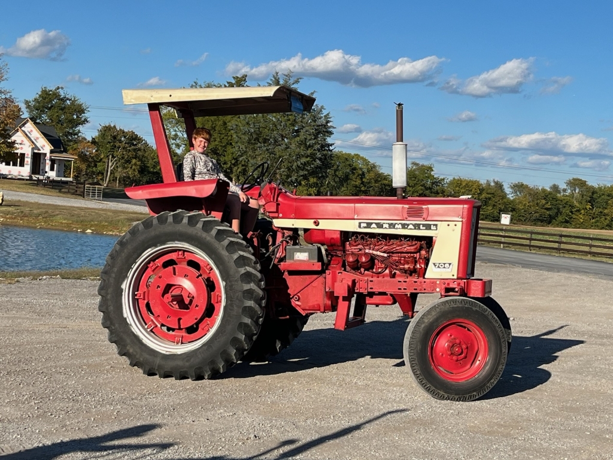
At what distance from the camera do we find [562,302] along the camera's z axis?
46.2ft

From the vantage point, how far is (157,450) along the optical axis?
4.45 m

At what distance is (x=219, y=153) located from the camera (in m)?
56.0

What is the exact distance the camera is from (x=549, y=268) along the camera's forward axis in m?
23.1

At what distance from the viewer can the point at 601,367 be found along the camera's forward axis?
773 centimetres

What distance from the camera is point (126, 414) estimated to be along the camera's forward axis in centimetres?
523

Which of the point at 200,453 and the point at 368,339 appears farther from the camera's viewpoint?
the point at 368,339

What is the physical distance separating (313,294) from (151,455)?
2.79 metres

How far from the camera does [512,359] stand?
7945 millimetres

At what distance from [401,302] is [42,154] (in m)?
73.9

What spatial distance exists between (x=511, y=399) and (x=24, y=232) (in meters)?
25.6

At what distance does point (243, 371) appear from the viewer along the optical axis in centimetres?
687

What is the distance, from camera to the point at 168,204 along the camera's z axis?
266 inches

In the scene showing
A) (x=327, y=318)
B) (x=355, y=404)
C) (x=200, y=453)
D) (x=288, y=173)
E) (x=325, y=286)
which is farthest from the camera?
(x=288, y=173)

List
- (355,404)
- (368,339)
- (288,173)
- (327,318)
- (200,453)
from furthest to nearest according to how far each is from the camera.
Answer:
(288,173), (327,318), (368,339), (355,404), (200,453)

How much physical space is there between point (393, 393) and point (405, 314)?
1.03 m

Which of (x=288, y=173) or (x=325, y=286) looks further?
(x=288, y=173)

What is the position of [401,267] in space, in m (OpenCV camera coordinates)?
(0.87, 0.34, 6.68)

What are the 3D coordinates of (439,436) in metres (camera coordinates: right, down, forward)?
(0.90, 1.40, 4.96)

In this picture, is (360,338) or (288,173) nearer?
(360,338)

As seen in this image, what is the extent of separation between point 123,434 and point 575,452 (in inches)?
116

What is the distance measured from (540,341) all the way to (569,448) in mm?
4703

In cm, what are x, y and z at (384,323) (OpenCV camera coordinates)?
(109, 131, 1026)
